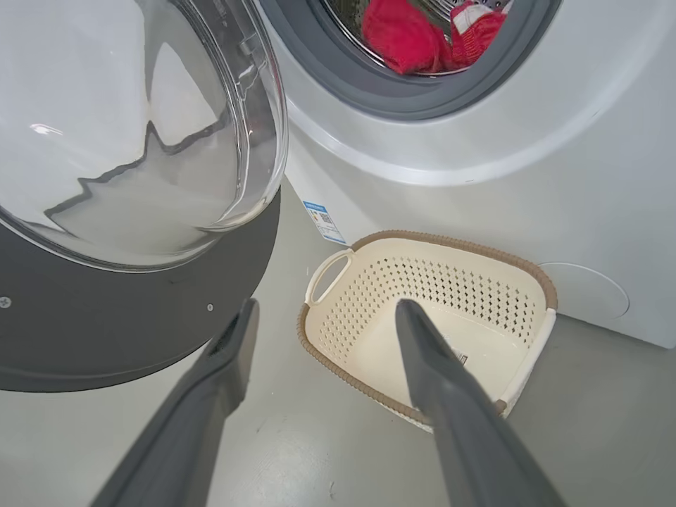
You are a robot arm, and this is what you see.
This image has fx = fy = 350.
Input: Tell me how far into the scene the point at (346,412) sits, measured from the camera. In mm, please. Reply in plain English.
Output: The point at (346,412) lies at roughly 499mm from the camera.
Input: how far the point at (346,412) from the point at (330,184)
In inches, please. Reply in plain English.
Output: Taking depth into account, the point at (346,412) and the point at (330,184) are 14.0in apart.
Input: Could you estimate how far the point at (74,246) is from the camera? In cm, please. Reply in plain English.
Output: The point at (74,246) lies at roughly 21.7cm from the camera.
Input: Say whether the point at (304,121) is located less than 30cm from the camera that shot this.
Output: No.
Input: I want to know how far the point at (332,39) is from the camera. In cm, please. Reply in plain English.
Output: The distance from the camera to the point at (332,39) is 44.6cm.
